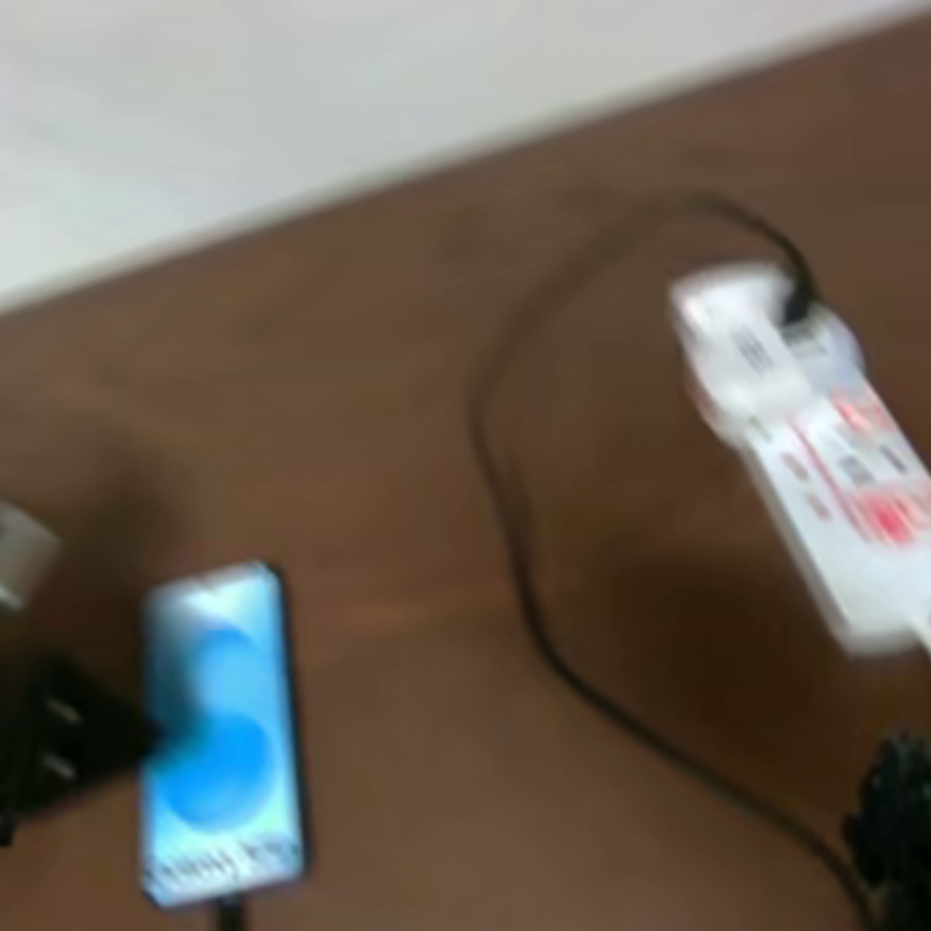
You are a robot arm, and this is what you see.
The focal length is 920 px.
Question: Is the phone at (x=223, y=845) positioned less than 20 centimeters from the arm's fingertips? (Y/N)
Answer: N.

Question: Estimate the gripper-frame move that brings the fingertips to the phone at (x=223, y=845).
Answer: Left: 7.8 centimeters, down: 23.7 centimeters and forward: 23.4 centimeters.

